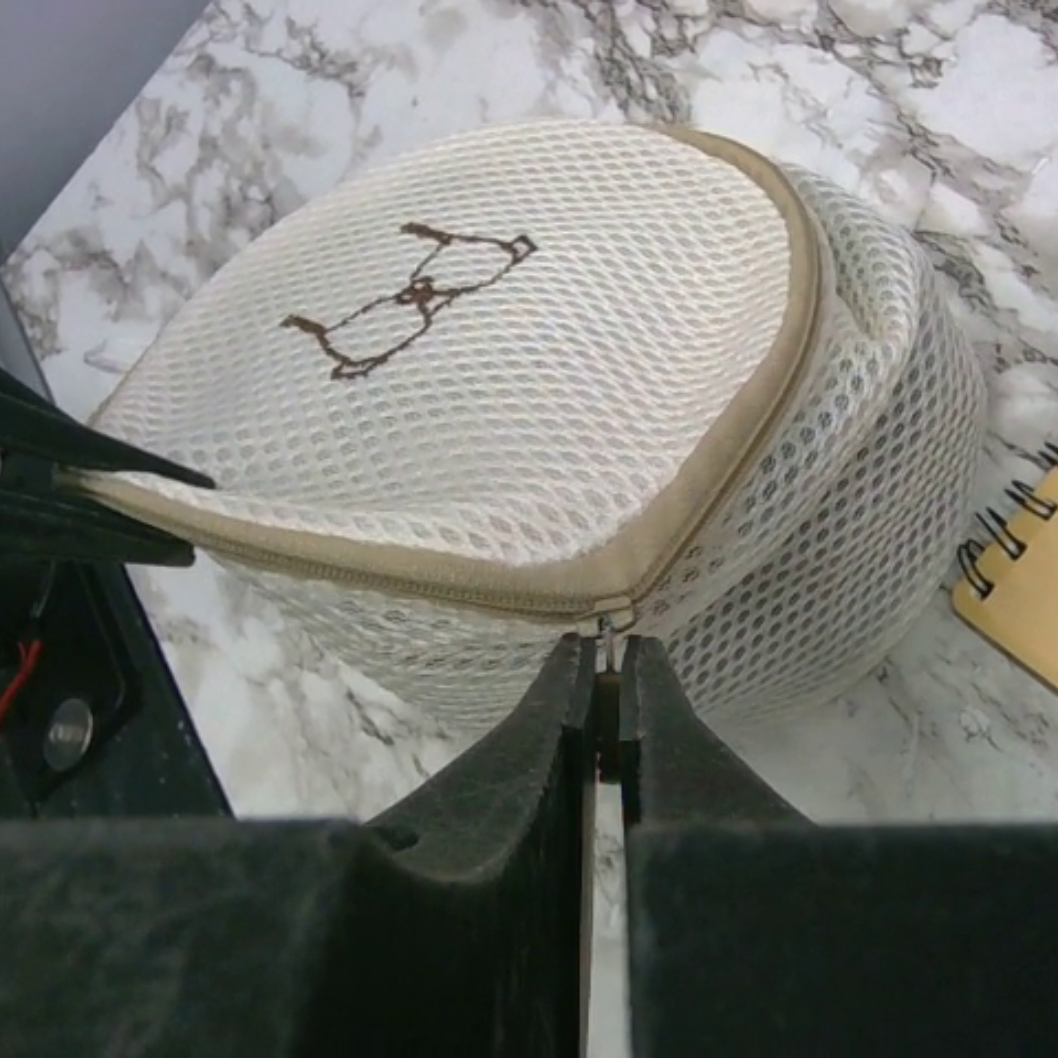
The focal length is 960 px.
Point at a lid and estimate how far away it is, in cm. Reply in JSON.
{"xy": [472, 380], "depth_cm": 17.7}
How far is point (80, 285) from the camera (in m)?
0.517
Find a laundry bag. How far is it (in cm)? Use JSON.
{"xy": [569, 386], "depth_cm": 17.2}
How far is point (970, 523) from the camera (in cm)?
24.8
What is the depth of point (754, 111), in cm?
33.1
